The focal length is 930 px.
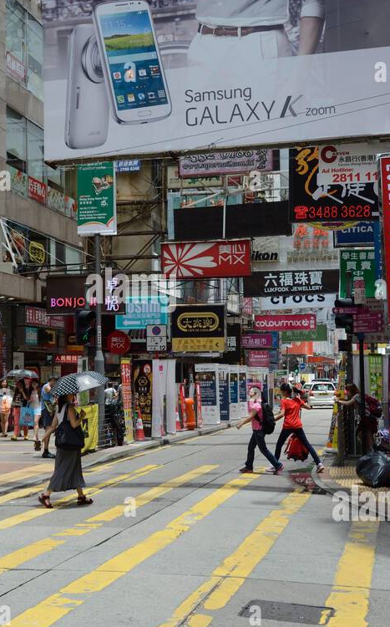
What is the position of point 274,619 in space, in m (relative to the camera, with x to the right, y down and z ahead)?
(0.64, 2.46, 7.51)

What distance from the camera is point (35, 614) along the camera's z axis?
735 cm

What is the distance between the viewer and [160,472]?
62.6ft

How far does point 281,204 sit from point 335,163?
11.3 ft

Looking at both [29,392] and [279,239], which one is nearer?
[29,392]

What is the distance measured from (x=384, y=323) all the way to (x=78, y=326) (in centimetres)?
895

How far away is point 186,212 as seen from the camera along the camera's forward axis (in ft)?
68.7

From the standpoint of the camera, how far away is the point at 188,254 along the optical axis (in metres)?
20.5

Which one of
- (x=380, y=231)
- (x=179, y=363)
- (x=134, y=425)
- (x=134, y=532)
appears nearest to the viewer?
(x=134, y=532)

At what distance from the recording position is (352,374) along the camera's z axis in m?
24.7

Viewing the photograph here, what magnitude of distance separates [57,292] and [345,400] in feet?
41.7

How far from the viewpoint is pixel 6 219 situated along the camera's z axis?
33858 mm

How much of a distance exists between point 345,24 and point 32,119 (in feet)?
75.1

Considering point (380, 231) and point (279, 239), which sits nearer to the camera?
point (380, 231)

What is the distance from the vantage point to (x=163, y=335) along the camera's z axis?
34335 mm

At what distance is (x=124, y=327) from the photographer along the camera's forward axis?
101 feet

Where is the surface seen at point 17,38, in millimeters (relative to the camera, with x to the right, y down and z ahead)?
(-6921, -10706, 36050)

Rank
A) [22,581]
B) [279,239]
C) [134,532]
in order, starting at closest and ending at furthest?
1. [22,581]
2. [134,532]
3. [279,239]

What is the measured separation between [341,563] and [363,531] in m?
2.27

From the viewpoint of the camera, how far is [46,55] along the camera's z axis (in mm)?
17809

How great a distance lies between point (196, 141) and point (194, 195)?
101ft

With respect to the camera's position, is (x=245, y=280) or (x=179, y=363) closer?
(x=245, y=280)

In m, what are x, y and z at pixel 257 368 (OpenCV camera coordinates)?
(3.88, 3.42, 58.41)
